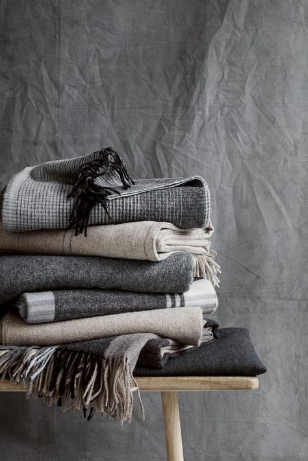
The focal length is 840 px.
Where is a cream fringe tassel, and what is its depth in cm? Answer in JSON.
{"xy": [207, 267], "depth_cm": 167.9}
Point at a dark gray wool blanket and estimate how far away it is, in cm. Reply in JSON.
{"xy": [108, 302], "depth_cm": 150.3}
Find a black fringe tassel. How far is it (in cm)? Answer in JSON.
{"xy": [93, 190], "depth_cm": 151.4}
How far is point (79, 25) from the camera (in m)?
2.023
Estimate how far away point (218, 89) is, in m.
2.020
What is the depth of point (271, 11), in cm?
201.6
